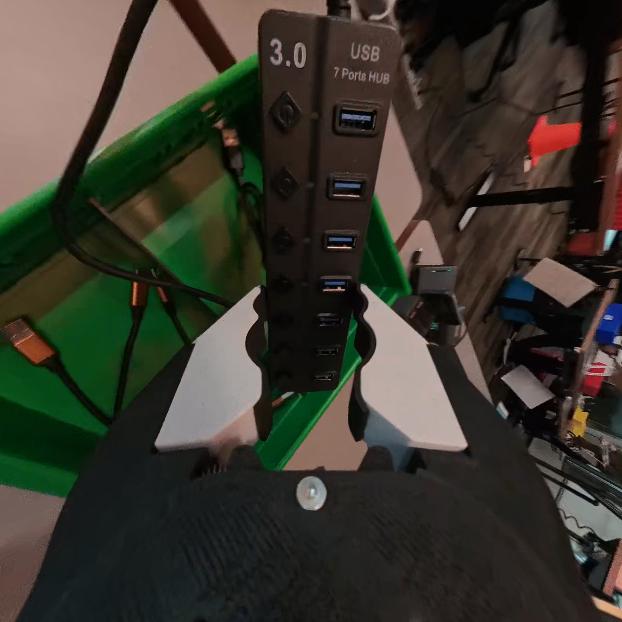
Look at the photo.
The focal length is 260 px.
Estimate the true distance between the black USB hub near (323, 168) and the spot at pixel (449, 449). (in meters) Round it. Format: JSON

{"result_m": 0.1}

How far away from the viewer does the black USB hub near (323, 168) sit, in meters? Round it. Format: JSON

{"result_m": 0.1}

In terms of depth, which comes first from the camera: the spot at pixel (511, 338) or the green bin near (163, 117)? Format: JSON

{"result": "green bin near (163, 117)"}

distance from camera to the spot at pixel (546, 263), in meters? Round it. Format: JSON

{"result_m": 2.4}

quick q: the spot at pixel (535, 45) farther from cam than the spot at pixel (531, 167)? Format: JSON

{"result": false}

Tell me how far into the scene the spot at pixel (482, 247) sits, measured from the camera. (in meters) Round it. Format: JSON

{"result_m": 2.2}

What's nearer the camera in this picture, the spot at pixel (12, 1) or the spot at pixel (449, 449)? Format: JSON

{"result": "spot at pixel (449, 449)"}

